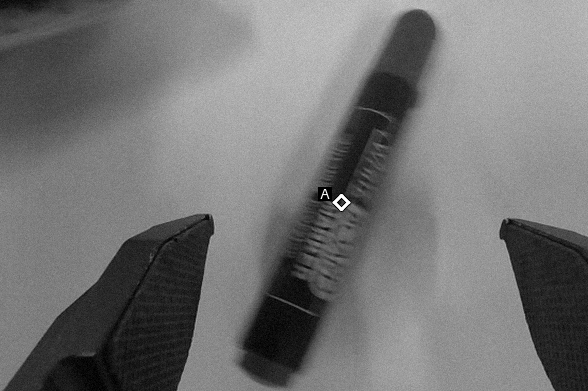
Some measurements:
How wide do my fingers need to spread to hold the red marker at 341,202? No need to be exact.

Around 2 centimeters

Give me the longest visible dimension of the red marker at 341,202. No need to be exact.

Around 12 centimeters

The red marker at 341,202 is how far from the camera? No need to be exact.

Around 11 centimeters

